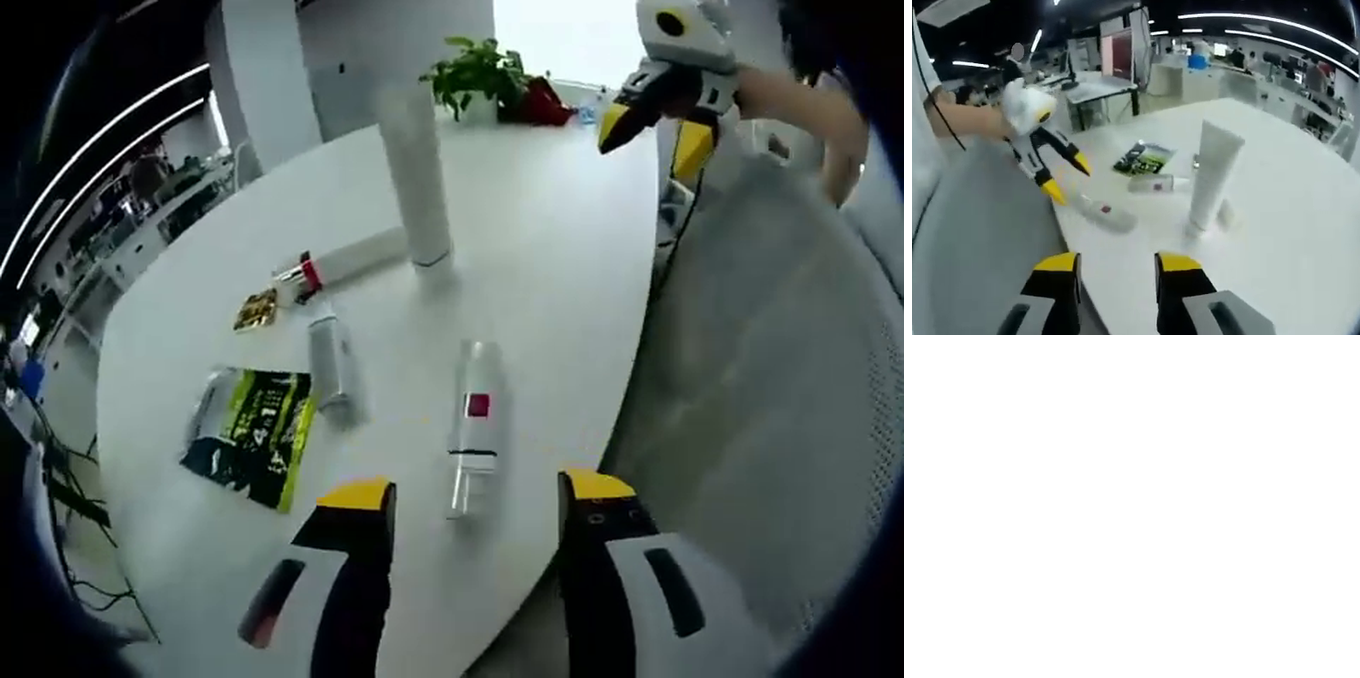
Judging from the image, how far is point (x=1250, y=79) from point (x=1050, y=210)? Give it in cm. Number only. 212.7
At what distance from the camera does the tall tube located at (x=1212, y=173) appear? Give it in cm. Number only. 20.8
Is point (x=1153, y=83) or point (x=1229, y=226) the nearer one? point (x=1229, y=226)
